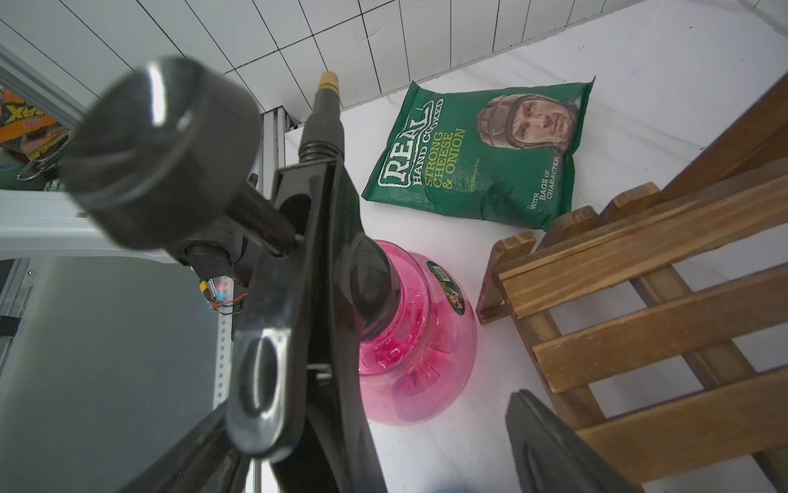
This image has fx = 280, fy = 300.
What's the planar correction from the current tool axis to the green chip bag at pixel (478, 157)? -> 11.0 cm right / 3.0 cm up
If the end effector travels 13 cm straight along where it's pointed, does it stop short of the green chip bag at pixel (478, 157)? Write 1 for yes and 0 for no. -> 1
